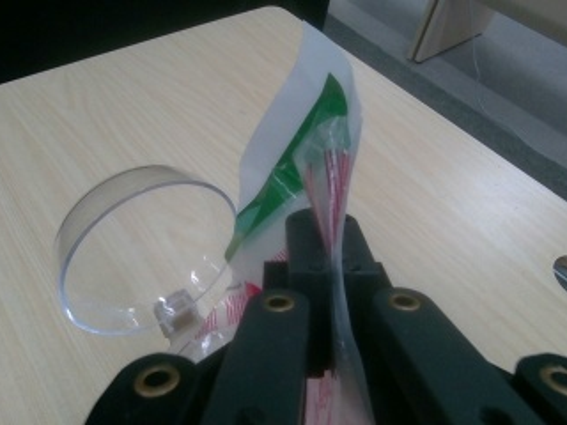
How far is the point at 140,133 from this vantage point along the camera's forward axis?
403 mm

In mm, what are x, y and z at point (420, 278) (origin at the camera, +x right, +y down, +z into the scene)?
(120, 58, 339)

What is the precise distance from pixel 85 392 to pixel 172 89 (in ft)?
1.080

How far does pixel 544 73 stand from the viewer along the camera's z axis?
1788mm

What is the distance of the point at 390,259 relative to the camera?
0.347 metres

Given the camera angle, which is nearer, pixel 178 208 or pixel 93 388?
pixel 93 388

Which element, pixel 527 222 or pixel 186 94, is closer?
pixel 527 222

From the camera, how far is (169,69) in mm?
472

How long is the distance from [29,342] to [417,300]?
29.7cm

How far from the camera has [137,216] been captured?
0.342 m

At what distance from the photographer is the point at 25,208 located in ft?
1.100

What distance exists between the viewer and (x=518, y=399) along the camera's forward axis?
0.158 ft

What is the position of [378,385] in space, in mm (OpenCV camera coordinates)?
(17, 30, 68)

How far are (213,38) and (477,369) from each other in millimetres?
550

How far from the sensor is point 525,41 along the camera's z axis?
1943 millimetres

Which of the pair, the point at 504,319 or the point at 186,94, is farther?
the point at 186,94

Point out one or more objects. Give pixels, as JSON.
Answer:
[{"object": "clear lid", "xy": [137, 239]}]
